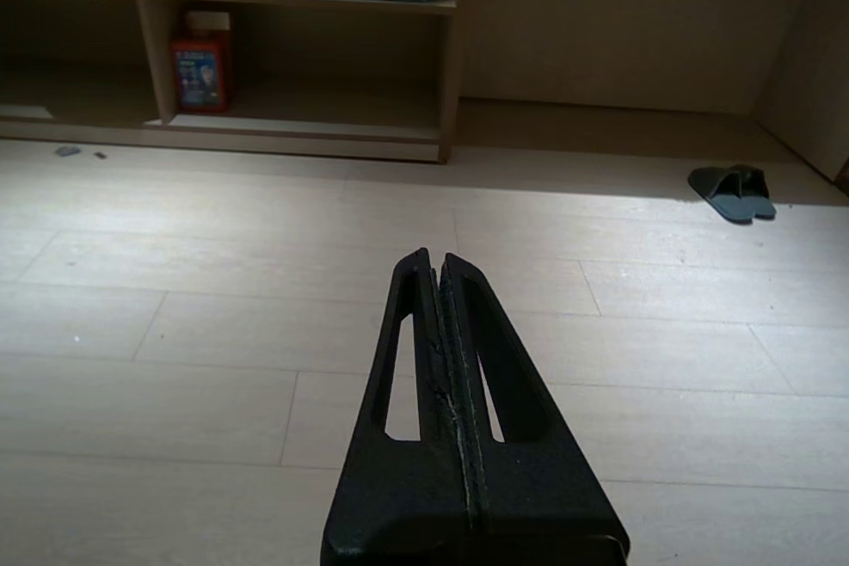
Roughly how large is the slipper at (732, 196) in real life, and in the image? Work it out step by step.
True span ≈ 20.7 cm
Endpoints: (702, 168), (754, 216)
Span in the image = √((754 − 702)² + (216 − 168)²) = 71 px
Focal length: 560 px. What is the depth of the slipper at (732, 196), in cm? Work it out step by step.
Distance = focal length × true span / span in the image = 560 × 20.7 / 71 = 163.3 cm
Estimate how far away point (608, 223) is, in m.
1.435
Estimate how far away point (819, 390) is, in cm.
102.8
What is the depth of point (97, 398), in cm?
91.2
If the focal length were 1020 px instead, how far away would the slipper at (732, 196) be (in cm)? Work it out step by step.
Distance = focal length × true span / span in the image = 1020 × 20.7 / 71 = 297.4 cm
